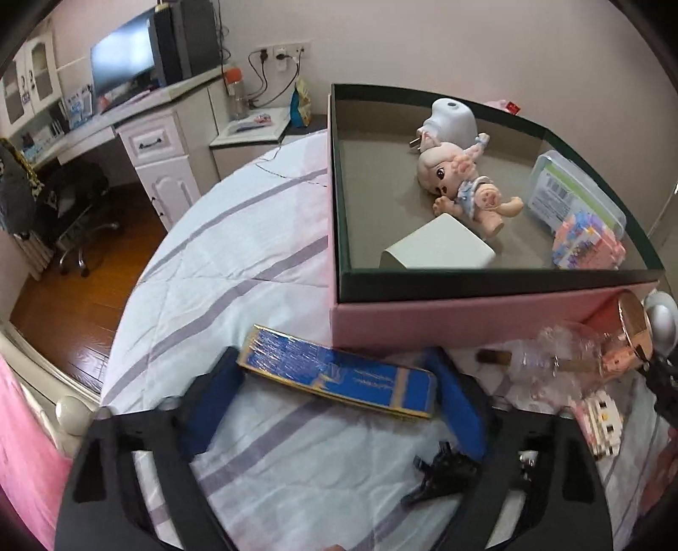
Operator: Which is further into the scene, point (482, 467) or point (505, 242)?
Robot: Point (505, 242), by depth.
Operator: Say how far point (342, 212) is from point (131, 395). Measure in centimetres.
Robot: Roughly 12.9 cm in a straight line.
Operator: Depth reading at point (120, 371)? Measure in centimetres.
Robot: Somewhere near 9.8 cm.
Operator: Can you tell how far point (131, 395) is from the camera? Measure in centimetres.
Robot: About 9.0 cm.
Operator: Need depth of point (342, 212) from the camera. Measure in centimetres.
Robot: 8.3 cm.
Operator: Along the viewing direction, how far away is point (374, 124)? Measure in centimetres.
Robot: Close to 22.7 cm.
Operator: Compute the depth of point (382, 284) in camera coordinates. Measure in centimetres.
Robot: Depth: 7.1 cm.
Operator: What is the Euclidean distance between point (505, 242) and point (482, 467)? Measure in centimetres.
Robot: 15.0 cm or so.
